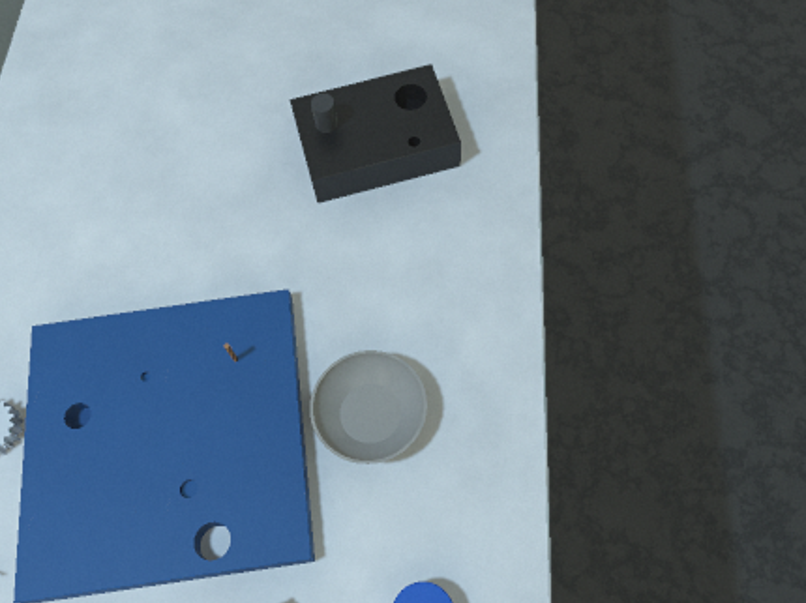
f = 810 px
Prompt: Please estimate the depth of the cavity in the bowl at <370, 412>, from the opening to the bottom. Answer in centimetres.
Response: 2.0 centimetres

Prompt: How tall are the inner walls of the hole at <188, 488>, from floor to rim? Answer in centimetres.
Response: 0.5 centimetres

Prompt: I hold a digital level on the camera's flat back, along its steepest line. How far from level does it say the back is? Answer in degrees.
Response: 24 deg

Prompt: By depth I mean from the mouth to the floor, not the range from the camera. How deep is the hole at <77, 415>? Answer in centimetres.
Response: 1.5 centimetres

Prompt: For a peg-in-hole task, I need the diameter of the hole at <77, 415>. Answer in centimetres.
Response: 2.1 centimetres

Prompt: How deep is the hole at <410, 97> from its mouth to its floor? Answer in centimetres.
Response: 2.1 centimetres

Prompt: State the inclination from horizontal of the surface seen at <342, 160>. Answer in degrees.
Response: 0 deg

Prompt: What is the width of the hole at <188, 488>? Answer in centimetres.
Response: 1.3 centimetres

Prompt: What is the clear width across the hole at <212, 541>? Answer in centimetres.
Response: 2.7 centimetres

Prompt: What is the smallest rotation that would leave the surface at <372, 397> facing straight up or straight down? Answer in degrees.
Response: 0 deg

